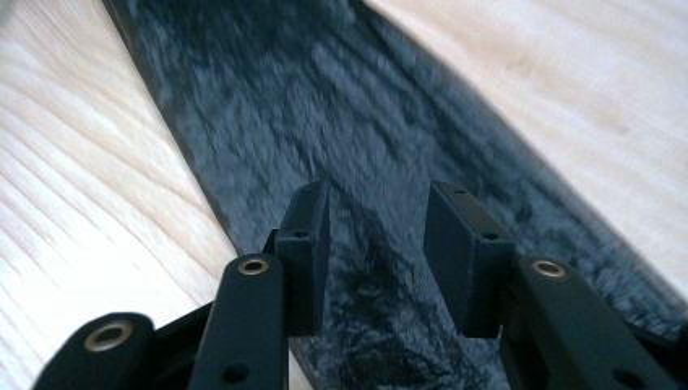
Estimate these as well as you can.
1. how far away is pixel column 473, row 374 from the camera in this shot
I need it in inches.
I'd estimate 4.1 inches.
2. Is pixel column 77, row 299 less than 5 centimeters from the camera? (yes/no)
No.
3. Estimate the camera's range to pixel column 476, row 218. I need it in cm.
Estimated at 8.0 centimeters.
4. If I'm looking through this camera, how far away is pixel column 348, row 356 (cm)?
11.6 centimeters from the camera.
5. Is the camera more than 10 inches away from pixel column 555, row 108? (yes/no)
No.
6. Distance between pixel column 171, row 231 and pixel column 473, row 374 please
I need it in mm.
Just about 117 millimeters.
